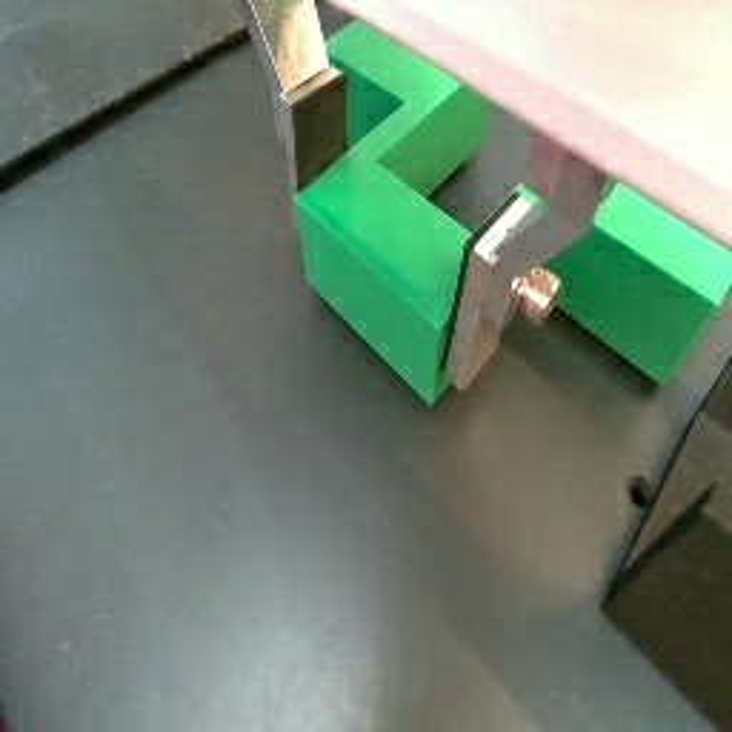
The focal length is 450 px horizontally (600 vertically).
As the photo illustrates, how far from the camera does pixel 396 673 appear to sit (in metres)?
0.112

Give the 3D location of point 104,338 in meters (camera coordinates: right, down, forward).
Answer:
(-0.096, -0.009, 0.168)

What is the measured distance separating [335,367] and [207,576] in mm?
64

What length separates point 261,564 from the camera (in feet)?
0.414

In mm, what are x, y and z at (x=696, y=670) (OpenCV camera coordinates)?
(75, 50, 99)

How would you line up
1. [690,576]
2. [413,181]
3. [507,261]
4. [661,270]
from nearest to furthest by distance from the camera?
[690,576] → [507,261] → [661,270] → [413,181]

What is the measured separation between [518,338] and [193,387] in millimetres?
115

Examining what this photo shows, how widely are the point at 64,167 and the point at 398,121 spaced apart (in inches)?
6.66

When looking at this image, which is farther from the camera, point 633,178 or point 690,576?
point 690,576

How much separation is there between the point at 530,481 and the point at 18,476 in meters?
0.161

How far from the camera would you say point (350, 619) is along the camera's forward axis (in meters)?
0.118

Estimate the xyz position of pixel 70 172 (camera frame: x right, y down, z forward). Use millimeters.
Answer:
(-142, -73, 219)

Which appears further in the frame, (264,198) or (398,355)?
(264,198)

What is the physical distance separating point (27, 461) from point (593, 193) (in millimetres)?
173

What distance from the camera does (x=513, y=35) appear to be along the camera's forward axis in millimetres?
68

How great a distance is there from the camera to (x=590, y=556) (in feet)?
0.402

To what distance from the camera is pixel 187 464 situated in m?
0.142

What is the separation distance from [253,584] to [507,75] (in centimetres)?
10.9

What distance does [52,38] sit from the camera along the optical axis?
218 mm

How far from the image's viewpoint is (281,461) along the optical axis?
0.141 m

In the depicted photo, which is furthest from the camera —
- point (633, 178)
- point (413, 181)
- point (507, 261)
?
point (413, 181)

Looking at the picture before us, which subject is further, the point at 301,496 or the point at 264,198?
the point at 264,198

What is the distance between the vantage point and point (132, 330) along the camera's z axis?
169 millimetres
